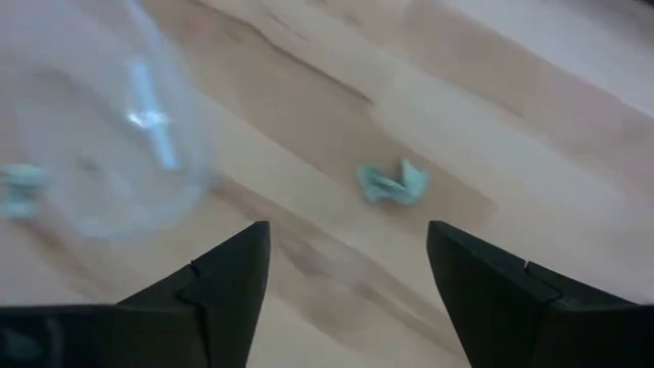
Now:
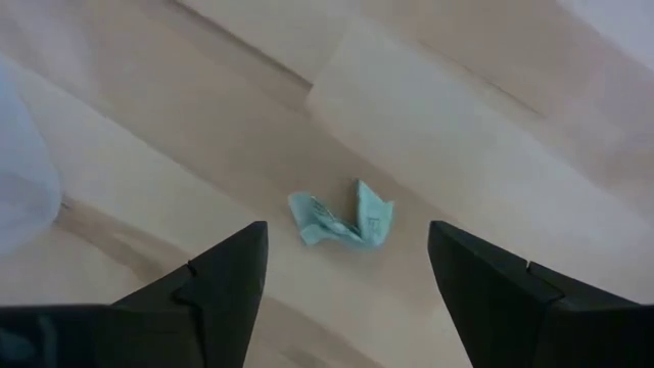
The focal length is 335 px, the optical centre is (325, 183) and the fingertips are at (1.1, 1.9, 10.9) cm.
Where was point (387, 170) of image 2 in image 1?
[422, 150]
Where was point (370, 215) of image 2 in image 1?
[411, 178]
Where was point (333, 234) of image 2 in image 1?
[386, 193]
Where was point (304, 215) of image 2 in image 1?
[366, 181]
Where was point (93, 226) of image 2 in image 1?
[235, 193]
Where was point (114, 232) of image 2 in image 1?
[246, 198]
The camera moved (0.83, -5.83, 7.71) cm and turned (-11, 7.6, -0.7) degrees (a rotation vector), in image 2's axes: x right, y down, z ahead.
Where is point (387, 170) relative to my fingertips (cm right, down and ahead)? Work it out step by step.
In image 1: (422, 150)
Lens distortion: small
Corrected for the turn = (422, 150) rotated by (11, -7.6, 0.7) degrees = (379, 86)
Parallax in y = 86 - 170 = -84 px
Pixels from centre = 86 - 183 = -97 px
Depth = (focal length * move down - pixels from centre * move ahead) / parallax = (335 * (-5.83) - (-97) * 7.71) / (-84) = (-1953.05 - (-747.87)) / (-84) = -1205.18 / (-84) = 14.3 cm
Right of the camera = (x - centre x) * depth / focal length = (387 - 325) * 14.3 / 335 = 2.6 cm
Down from the camera = (y - centre y) * depth / focal length = (170 - 183) * 14.3 / 335 = -0.6 cm
From the fingertips = (right, down, depth) - fingertips = (2.6, -0.6, 14.3) - (1.1, 1.9, 10.9) = (1.5, -2.5, 3.4) cm
Is that point where the fingertips would close? no
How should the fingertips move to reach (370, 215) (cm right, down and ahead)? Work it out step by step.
In image 1: (411, 178)
Lens distortion: small
Corrected for the turn = (411, 178) rotated by (11, -7.6, 0.7) degrees = (367, 114)
Parallax in y = 114 - 215 = -101 px
Pixels from centre = 114 - 183 = -69 px
Depth = (focal length * move down - pixels from centre * move ahead) / parallax = (335 * (-5.83) - (-69) * 7.71) / (-101) = (-1953.05 - (-531.99)) / (-101) = -1421.06 / (-101) = 14.1 cm
Right of the camera = (x - centre x) * depth / focal length = (370 - 325) * 14.1 / 335 = 1.9 cm
Down from the camera = (y - centre y) * depth / focal length = (215 - 183) * 14.1 / 335 = 1.3 cm
From the fingertips = (right, down, depth) - fingertips = (1.9, 1.3, 14.1) - (1.1, 1.9, 10.9) = (0.8, -0.6, 3.2) cm
Is that point where the fingertips would close? no
